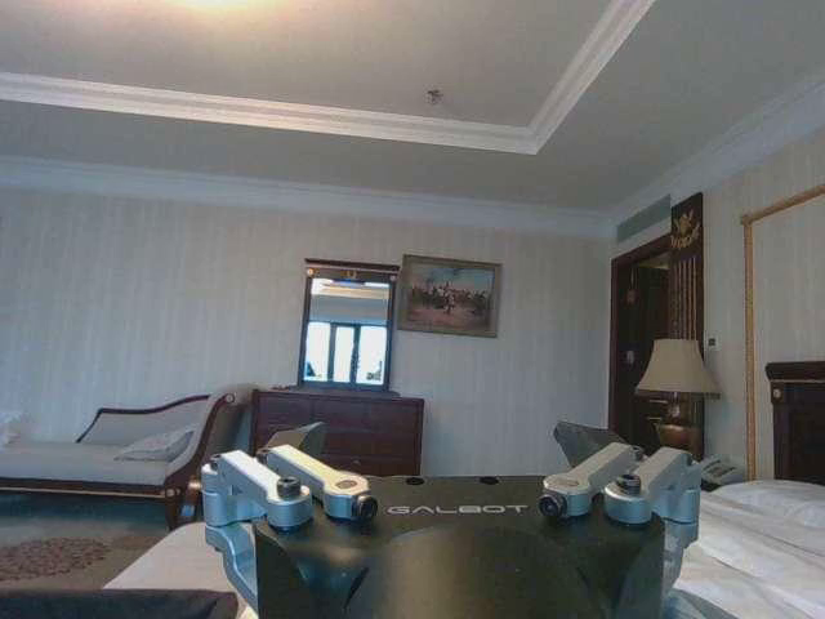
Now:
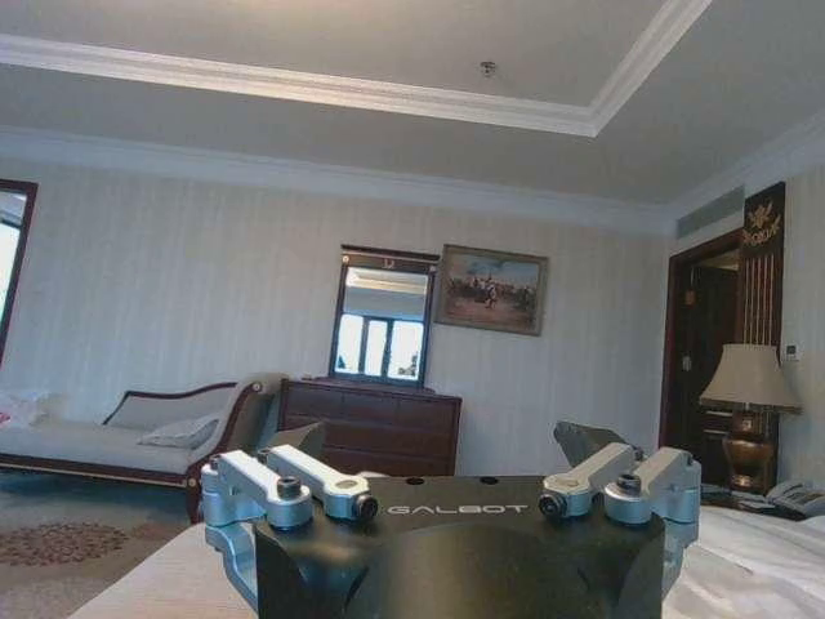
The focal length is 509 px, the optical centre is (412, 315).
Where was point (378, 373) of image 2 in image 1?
[346, 379]
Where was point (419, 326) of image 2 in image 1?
[383, 332]
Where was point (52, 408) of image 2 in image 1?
[24, 429]
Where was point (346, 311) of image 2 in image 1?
[312, 319]
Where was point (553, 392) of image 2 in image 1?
[510, 389]
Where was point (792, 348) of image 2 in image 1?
[712, 341]
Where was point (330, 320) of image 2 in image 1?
[297, 330]
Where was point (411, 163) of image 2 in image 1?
[369, 179]
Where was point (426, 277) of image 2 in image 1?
[387, 287]
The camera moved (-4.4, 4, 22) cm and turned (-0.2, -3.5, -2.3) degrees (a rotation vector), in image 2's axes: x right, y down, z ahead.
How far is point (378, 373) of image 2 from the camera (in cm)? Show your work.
Match in image 1: (346, 379)
Lens distortion: small
Corrected for the turn = (346, 379) rotated by (0.2, 3.5, 2.3) degrees = (375, 375)
Parallax in x = 375 - 378 = -3 px, too small to triangulate
Depth ≈ 367.7 cm
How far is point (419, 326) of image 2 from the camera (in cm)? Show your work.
Match in image 1: (383, 332)
Lens distortion: small
Corrected for the turn = (383, 332) rotated by (0.2, 3.5, 2.3) degrees = (413, 330)
Parallax in x = 413 - 419 = -6 px, too small to triangulate
Depth ≈ 373.0 cm
